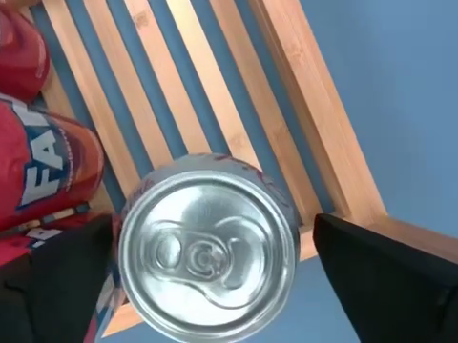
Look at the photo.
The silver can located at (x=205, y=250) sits 16mm from the gripper's fingertips.
